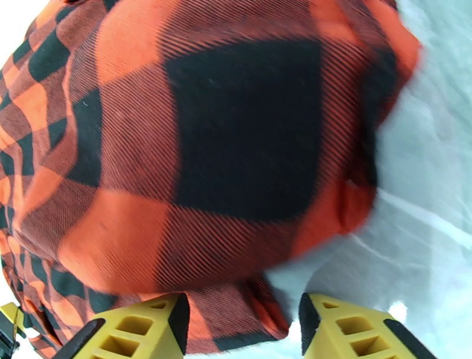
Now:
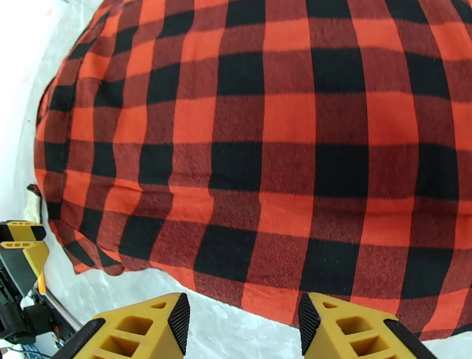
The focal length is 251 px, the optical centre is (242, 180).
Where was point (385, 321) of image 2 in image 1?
on the gripper
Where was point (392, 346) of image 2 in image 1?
on the gripper
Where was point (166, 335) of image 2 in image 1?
on the gripper
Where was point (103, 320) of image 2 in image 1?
on the gripper
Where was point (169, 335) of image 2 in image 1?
on the gripper
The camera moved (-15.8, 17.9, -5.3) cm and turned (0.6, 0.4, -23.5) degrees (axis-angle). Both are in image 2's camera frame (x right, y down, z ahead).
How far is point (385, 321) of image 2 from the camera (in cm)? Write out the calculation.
Same point in image 1: it moves with the camera, so can't triangulate
Depth ≈ 5.9 cm
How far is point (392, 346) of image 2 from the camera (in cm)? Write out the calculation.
Same point in image 1: it moves with the camera, so can't triangulate
Depth ≈ 4.6 cm
